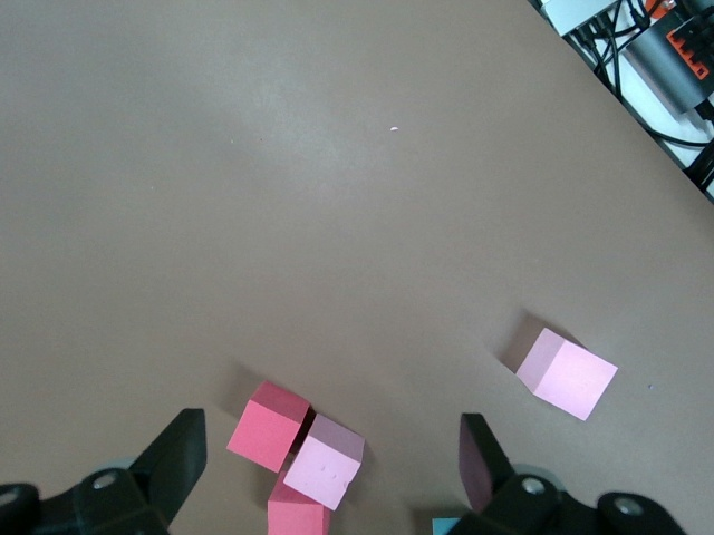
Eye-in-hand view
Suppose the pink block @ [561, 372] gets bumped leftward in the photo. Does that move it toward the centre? yes
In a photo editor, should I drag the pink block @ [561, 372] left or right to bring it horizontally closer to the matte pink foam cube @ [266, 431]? left
